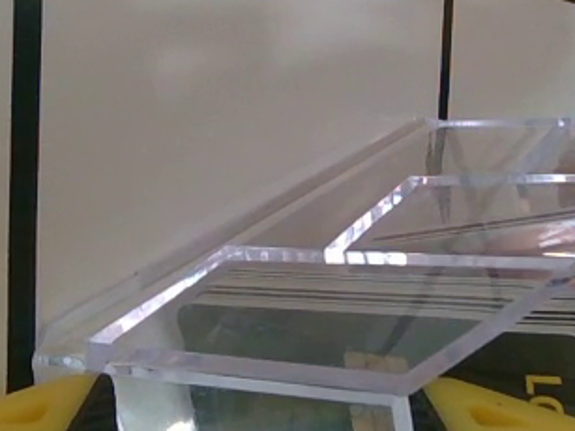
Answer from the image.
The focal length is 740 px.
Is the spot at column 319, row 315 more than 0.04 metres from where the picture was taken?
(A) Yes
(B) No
(A) Yes
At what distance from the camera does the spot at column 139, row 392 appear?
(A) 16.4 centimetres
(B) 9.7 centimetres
(B) 9.7 centimetres
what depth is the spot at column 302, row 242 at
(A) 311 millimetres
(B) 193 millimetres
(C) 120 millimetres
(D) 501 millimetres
(C) 120 millimetres
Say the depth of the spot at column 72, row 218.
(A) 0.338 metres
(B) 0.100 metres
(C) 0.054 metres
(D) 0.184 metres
(B) 0.100 metres
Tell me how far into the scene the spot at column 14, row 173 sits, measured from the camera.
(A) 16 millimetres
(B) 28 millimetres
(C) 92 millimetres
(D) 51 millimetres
(C) 92 millimetres
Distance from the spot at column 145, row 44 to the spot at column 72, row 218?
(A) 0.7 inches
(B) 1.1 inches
(B) 1.1 inches
